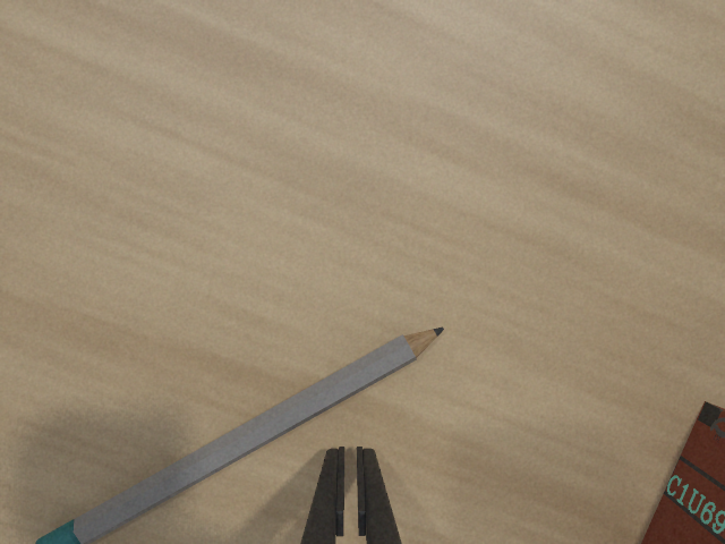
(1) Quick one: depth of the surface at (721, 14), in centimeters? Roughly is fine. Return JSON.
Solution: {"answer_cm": 16}
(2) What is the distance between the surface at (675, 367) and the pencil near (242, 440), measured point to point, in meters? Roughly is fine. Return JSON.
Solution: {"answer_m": 0.12}
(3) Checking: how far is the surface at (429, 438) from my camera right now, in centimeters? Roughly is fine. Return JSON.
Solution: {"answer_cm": 17}
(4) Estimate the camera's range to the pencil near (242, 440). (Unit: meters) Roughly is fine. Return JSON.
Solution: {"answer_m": 0.16}
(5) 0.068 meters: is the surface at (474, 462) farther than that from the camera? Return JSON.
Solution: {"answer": true}
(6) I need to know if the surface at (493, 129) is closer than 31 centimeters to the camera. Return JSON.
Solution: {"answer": true}
